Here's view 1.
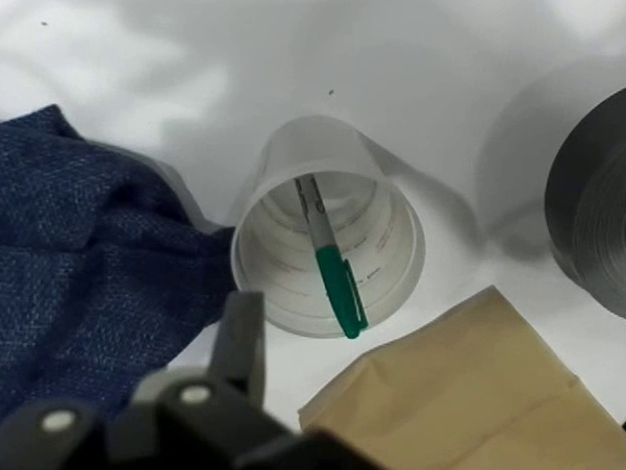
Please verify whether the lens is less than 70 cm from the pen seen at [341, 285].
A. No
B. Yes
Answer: B. Yes
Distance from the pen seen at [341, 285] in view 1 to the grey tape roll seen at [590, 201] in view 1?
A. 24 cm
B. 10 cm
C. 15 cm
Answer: C. 15 cm
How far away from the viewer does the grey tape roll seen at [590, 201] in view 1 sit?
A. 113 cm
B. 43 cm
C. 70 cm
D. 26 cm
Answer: B. 43 cm
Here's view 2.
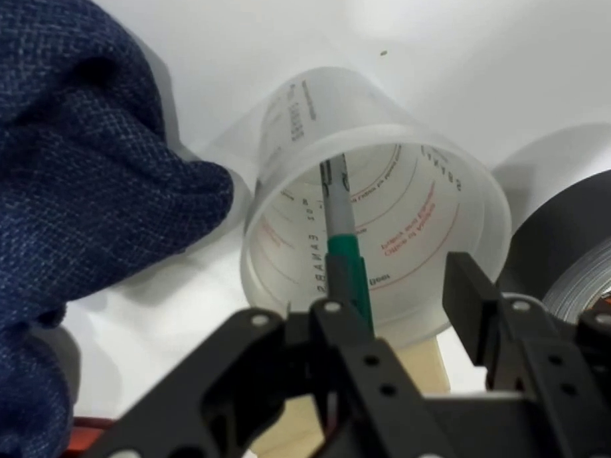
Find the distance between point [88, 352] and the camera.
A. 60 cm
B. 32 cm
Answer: B. 32 cm
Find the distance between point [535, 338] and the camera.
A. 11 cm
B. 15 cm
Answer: A. 11 cm
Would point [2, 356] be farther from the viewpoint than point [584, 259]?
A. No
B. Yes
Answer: A. No
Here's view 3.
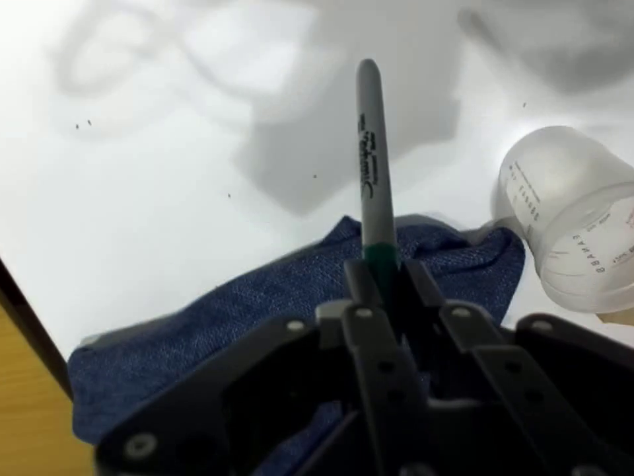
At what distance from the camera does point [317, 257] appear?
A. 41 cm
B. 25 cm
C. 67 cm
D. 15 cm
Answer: A. 41 cm
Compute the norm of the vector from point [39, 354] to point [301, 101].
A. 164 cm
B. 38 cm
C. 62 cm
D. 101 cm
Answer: B. 38 cm
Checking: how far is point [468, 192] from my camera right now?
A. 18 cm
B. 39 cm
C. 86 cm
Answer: B. 39 cm
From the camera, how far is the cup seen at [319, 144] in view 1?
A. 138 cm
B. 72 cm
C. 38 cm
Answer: C. 38 cm
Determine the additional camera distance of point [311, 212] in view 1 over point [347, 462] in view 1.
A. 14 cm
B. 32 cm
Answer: B. 32 cm
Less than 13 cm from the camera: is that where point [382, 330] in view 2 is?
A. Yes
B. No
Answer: B. No
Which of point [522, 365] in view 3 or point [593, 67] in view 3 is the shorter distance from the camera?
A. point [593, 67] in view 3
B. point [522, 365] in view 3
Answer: B. point [522, 365] in view 3
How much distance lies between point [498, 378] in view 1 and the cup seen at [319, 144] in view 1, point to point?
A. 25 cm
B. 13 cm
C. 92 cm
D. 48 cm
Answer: A. 25 cm
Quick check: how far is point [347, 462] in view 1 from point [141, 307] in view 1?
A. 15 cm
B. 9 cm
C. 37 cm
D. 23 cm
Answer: C. 37 cm
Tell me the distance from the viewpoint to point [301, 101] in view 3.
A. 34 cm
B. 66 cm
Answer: A. 34 cm
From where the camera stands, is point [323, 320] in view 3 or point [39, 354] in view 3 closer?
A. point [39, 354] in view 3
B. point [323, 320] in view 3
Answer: B. point [323, 320] in view 3
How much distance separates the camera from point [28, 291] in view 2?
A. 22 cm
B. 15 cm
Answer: A. 22 cm
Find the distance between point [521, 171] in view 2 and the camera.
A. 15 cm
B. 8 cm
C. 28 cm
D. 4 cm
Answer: C. 28 cm
